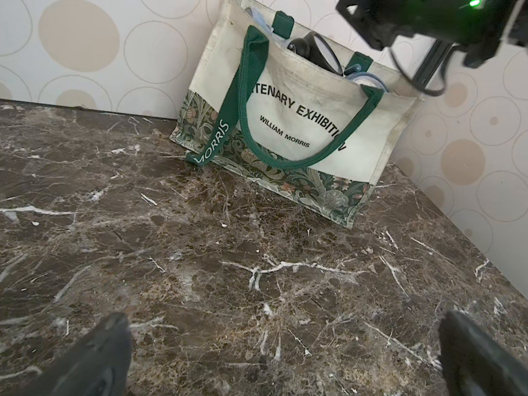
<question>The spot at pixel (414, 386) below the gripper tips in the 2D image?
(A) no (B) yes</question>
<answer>B</answer>
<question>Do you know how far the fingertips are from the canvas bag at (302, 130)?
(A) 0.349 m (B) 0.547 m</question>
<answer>A</answer>
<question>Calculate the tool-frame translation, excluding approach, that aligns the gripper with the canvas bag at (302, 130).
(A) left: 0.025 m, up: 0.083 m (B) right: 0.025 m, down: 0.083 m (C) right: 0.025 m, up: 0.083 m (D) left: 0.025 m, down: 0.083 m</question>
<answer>B</answer>
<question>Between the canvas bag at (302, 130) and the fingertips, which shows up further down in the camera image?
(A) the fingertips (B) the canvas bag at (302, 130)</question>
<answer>A</answer>
